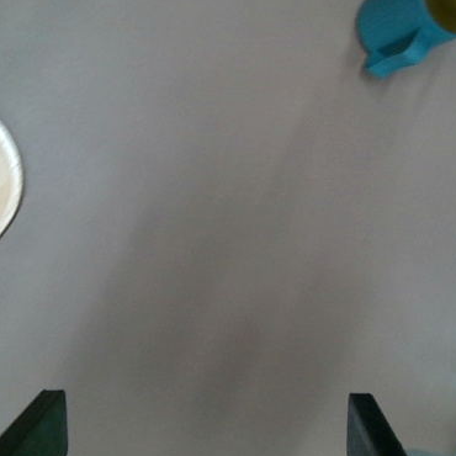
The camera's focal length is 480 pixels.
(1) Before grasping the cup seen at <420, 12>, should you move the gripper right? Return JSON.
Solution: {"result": true}
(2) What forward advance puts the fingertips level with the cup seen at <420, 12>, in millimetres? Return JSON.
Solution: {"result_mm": 266}
